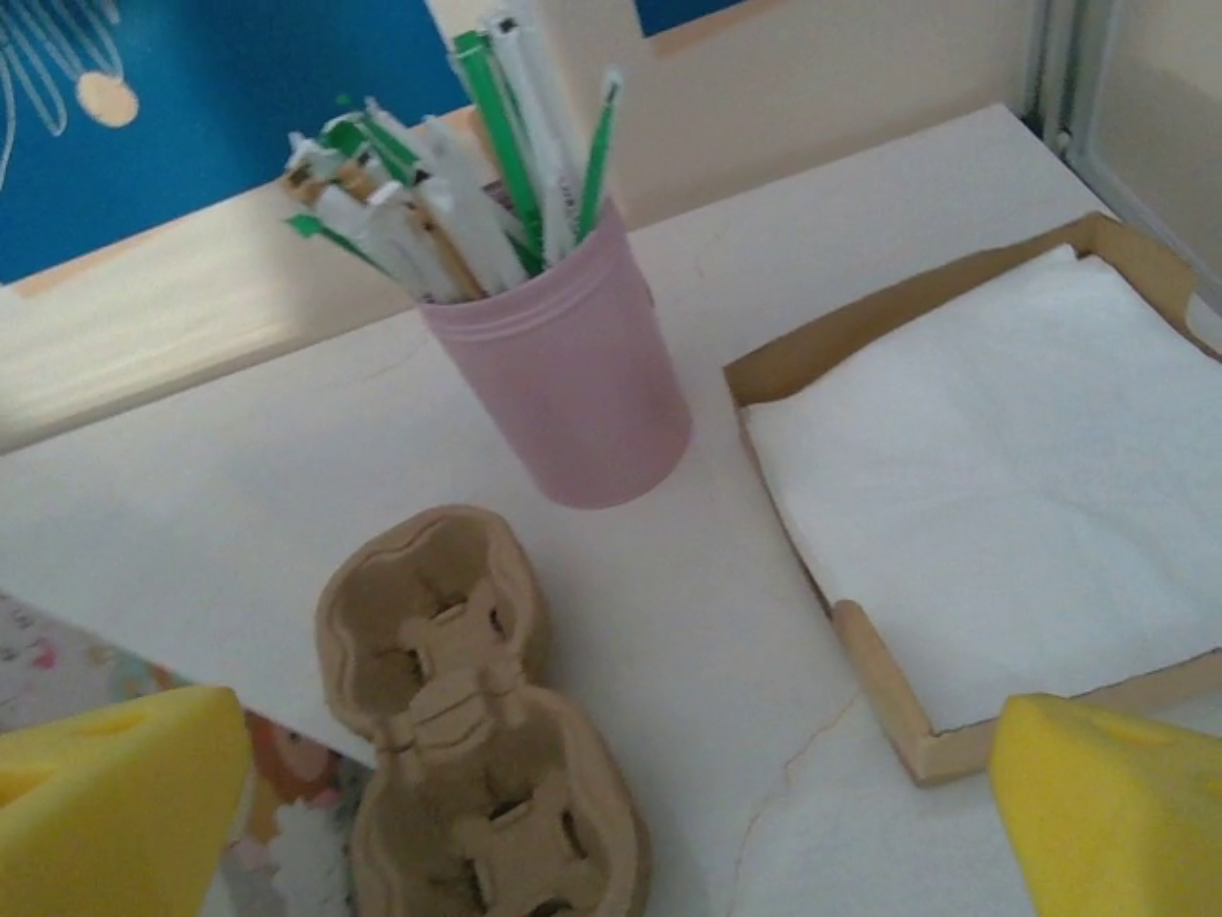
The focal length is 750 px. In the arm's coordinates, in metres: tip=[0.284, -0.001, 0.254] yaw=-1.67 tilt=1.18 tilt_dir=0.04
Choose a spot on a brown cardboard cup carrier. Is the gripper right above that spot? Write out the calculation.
Brown cardboard cup carrier: at (499, 810)
Spot straight below the gripper: below the image
Error right in the image ~ -0.124 m
Error up in the image ~ 0.054 m
Image right, in the arm's axes = (cos(yaw), sin(yaw)) = (cos(-1.67), sin(-1.67)) = (-0.099, -0.995)
Image up, in the arm's axes = (-sin(yaw), cos(yaw)) = (0.995, -0.099)
Move = error right * image right + error up * image up = -0.124 * (-0.099, -0.995) + 0.054 * (0.995, -0.099) = (0.066, 0.118) m
New position = tip + move = (0.284, -0.001) + (0.066, 0.118) = (0.350, 0.117) m
Length of the move = sqrt(0.066**2 + 0.118**2) = 0.135 m
Lined up (within 0.02 m)? 0.135 >= 0.02, so no
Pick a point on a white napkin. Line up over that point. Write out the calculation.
White napkin: at (999, 478)
Spot straight below the gripper: below the image
Error right in the image ~ 0.111 m
Error up in the image ~ 0.174 m
Image right, in the arm's axes = (cos(yaw), sin(yaw)) = (cos(-1.67), sin(-1.67)) = (-0.099, -0.995)
Image up, in the arm's axes = (-sin(yaw), cos(yaw)) = (0.995, -0.099)
Move = error right * image right + error up * image up = 0.111 * (-0.099, -0.995) + 0.174 * (0.995, -0.099) = (0.162, -0.128) m
New position = tip + move = (0.284, -0.001) + (0.162, -0.128) = (0.446, -0.129) m
Length of the move = sqrt(0.162**2 + (-0.128)**2) = 0.206 m
Already lined up (within 0.02 m)? 0.206 >= 0.02, so no
